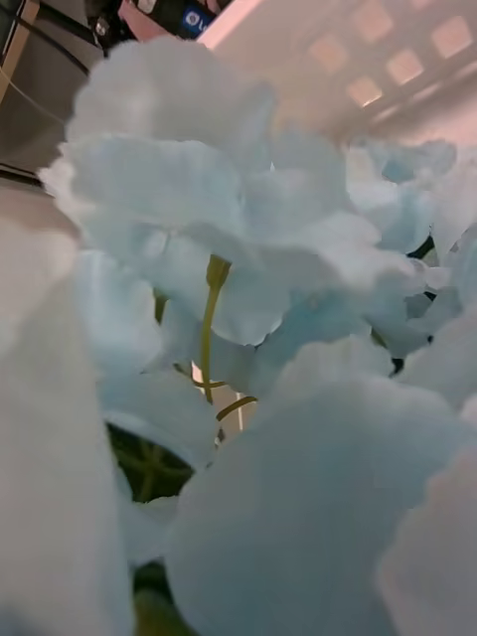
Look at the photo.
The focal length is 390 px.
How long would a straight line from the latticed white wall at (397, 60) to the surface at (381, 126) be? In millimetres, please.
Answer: Roughly 42 millimetres.
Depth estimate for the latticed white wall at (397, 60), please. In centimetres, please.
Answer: I'd estimate 21.2 centimetres.
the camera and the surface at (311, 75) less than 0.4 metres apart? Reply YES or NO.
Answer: YES
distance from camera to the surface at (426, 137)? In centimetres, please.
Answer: It's roughly 23.5 centimetres from the lens.
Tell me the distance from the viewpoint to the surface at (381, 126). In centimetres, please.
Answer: It's about 25.0 centimetres away.
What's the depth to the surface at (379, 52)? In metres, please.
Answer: Roughly 0.208 metres from the viewpoint.
